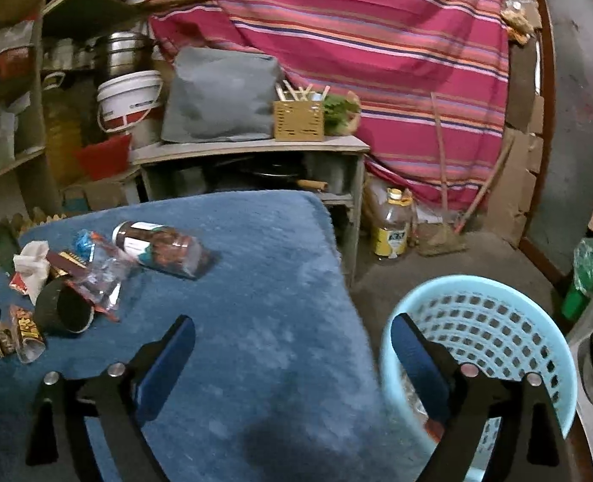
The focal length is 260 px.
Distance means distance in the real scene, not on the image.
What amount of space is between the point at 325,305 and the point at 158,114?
106.6 centimetres

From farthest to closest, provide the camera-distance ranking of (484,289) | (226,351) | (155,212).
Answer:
(155,212), (484,289), (226,351)

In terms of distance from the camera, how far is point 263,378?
0.184m

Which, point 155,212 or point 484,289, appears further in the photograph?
point 155,212

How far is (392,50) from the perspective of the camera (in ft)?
2.930

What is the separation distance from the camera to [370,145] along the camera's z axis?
1154 mm

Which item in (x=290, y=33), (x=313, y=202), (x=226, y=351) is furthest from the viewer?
(x=290, y=33)

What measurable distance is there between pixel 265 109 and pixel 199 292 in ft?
2.244

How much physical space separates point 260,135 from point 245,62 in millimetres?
259

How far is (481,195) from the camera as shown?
47.71 inches

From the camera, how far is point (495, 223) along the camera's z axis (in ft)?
4.276

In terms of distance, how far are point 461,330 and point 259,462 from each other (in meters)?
0.312

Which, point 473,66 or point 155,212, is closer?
point 155,212

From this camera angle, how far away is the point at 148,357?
0.240 feet

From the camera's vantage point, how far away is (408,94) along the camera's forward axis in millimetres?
1031

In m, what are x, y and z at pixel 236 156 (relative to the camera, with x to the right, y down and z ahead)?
(-0.216, -0.306, 0.902)

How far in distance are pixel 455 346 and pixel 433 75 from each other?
124.8cm

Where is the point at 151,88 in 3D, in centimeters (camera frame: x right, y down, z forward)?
(-58.5, -62.0, 80.7)

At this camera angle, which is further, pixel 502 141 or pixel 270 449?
pixel 502 141

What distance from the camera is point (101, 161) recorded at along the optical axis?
2.233 feet

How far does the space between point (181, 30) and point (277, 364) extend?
1317 millimetres

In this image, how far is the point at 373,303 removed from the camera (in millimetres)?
947

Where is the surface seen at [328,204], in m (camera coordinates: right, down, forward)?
(0.109, -0.124, 0.877)
